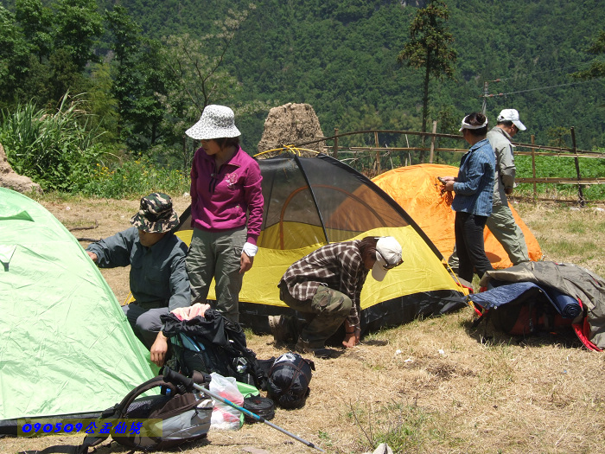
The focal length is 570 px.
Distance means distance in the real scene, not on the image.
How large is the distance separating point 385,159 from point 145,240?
47.0ft

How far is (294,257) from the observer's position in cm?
495

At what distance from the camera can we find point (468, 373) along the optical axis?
3801 mm

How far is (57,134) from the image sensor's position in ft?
35.9

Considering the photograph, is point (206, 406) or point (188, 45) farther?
point (188, 45)

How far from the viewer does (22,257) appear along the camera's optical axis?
10.4 feet

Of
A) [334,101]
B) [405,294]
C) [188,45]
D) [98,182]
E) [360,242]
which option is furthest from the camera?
[334,101]

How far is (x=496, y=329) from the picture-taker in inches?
176

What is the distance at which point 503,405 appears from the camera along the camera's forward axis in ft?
10.9

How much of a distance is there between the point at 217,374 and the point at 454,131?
102 ft

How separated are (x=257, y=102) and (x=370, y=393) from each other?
95.1 feet

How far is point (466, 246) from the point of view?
508cm

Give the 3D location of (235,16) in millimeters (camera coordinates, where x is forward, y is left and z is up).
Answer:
(30250, 3539, 11097)

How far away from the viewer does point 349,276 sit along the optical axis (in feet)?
13.3

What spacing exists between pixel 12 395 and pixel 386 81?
232 feet

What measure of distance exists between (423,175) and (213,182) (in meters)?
3.62

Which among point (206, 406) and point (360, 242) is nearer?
point (206, 406)

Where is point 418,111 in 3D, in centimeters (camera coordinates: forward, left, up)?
(6475, -1315, 1310)

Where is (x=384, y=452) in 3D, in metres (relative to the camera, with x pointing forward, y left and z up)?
(2.65, -0.38, -1.05)

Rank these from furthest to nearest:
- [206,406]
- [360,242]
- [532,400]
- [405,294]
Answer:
1. [405,294]
2. [360,242]
3. [532,400]
4. [206,406]

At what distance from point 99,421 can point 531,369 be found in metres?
2.69

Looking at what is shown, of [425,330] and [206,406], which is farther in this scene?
[425,330]

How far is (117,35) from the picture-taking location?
35.0 metres
